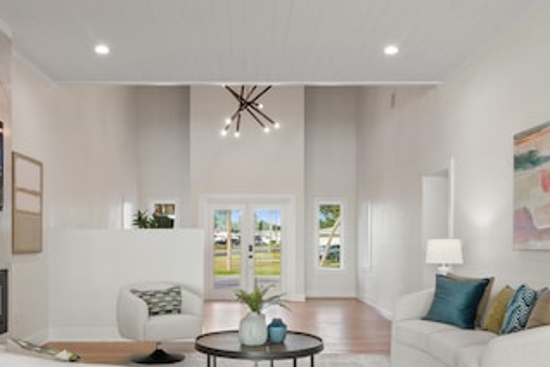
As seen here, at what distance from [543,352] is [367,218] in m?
7.52

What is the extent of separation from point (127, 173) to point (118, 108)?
1258mm

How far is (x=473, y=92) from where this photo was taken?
5.92 meters

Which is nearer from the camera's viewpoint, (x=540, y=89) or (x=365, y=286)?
(x=540, y=89)

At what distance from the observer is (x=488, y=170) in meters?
5.48

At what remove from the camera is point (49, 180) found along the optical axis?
6629 millimetres

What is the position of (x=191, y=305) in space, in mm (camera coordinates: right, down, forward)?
(-866, 1260, 5676)

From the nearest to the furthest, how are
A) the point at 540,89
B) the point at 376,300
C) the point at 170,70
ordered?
the point at 540,89
the point at 170,70
the point at 376,300

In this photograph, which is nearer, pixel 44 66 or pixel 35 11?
pixel 35 11

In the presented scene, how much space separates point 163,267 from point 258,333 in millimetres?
3184

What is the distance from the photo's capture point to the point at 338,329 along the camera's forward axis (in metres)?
7.31

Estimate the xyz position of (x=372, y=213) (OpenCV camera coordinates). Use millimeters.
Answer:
(1721, 566, 10103)

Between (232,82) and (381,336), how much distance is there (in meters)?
3.51

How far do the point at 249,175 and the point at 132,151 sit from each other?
235cm

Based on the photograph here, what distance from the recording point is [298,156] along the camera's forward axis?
11.0m

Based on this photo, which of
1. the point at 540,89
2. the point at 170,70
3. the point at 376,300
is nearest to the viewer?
the point at 540,89

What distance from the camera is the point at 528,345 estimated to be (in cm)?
305

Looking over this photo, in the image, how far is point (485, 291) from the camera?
469cm

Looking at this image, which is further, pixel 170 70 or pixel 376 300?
pixel 376 300

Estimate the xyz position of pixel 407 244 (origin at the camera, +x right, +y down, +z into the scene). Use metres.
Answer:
(1.81, 0.87, 7.82)

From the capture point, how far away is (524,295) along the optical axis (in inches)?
155

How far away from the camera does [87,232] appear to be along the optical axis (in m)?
6.62

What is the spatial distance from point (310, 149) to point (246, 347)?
8181 millimetres
